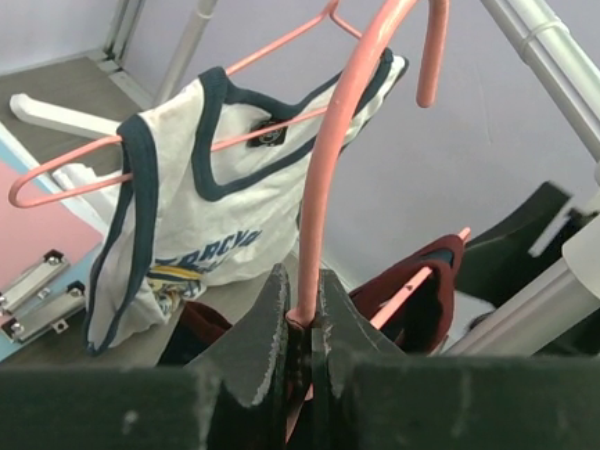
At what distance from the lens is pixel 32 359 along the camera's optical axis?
58.1cm

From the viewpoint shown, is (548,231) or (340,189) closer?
(548,231)

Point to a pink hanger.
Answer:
(333, 146)

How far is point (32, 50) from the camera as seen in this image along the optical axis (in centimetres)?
84.1

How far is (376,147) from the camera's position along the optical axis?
821 millimetres

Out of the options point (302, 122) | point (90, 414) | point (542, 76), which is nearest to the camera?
point (90, 414)

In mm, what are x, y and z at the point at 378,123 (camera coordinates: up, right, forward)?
(150, 118, 802)

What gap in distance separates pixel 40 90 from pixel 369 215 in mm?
539

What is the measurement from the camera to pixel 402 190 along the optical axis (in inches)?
32.68

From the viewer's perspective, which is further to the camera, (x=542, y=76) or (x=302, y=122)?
(x=302, y=122)

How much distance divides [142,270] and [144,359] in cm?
23.8

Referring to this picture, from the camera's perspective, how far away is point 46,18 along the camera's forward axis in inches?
31.99

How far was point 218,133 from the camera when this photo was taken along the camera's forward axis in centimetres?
39.6

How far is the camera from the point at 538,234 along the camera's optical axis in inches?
15.10

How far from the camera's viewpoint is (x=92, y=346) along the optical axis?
0.514 meters

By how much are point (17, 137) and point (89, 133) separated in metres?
0.095

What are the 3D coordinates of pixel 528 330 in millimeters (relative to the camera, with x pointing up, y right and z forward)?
(-38, 83, 195)

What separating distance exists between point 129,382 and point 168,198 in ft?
1.192
